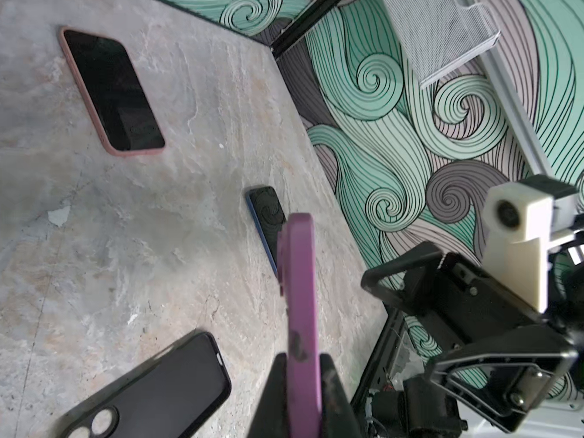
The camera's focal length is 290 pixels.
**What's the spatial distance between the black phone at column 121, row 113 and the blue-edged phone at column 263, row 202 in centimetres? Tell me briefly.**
Estimated: 23.1 centimeters.

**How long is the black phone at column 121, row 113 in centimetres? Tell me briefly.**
Probably 15.1 centimeters.

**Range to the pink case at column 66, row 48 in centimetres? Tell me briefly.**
Close to 32.9 centimeters.

